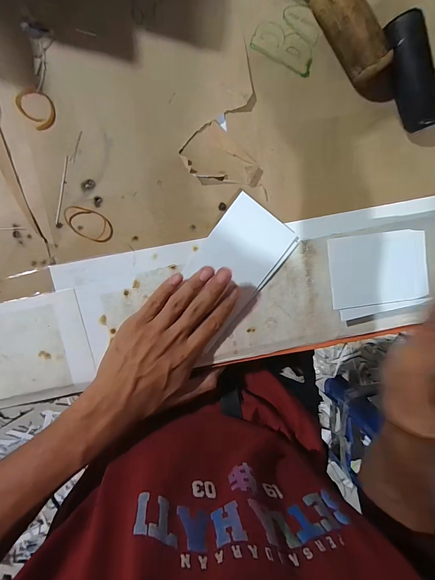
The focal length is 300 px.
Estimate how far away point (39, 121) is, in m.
0.290
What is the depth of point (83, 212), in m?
0.305
